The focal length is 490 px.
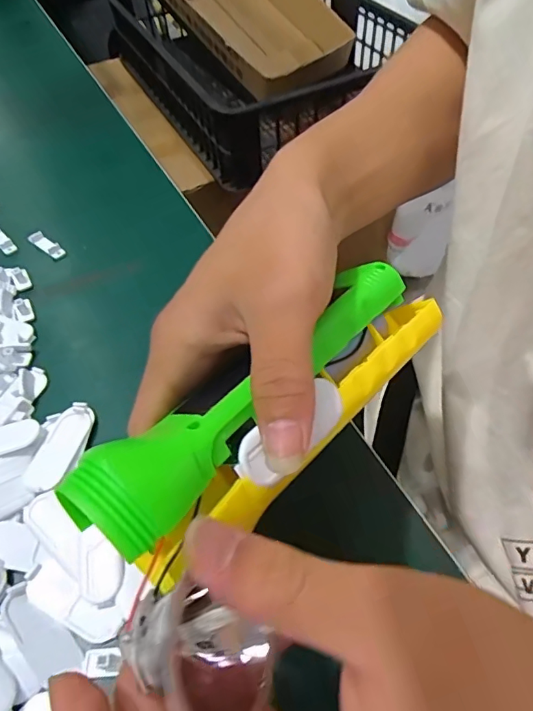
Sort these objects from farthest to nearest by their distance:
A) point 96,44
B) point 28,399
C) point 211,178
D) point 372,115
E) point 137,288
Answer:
point 96,44 > point 211,178 > point 137,288 > point 28,399 > point 372,115

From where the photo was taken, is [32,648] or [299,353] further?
[32,648]

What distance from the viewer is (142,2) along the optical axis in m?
0.97

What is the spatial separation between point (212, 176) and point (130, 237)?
1.438 feet

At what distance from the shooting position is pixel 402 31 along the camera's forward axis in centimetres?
79.9

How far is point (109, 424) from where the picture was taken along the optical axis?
0.30 metres

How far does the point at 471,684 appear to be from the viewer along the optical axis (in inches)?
4.68

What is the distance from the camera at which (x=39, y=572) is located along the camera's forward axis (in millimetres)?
238

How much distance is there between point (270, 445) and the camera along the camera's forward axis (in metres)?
0.16

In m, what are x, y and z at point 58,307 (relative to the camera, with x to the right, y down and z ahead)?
(-0.142, -0.033, 0.342)

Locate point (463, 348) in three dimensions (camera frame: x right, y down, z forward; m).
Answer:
(0.107, -0.004, 0.266)

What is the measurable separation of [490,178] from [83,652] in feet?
0.93

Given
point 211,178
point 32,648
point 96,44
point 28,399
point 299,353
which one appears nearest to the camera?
point 299,353

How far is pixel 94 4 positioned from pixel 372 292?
60.96 inches

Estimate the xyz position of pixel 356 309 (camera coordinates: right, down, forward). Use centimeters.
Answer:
(3.8, -2.0, 20.8)

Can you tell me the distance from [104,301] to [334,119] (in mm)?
197

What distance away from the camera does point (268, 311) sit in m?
0.17

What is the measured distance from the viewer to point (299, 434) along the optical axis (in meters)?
0.16

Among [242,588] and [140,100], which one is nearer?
[242,588]

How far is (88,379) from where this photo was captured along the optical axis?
0.31 m

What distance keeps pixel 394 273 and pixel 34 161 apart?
394mm

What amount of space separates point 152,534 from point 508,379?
0.677 feet

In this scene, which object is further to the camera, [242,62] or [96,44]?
[96,44]
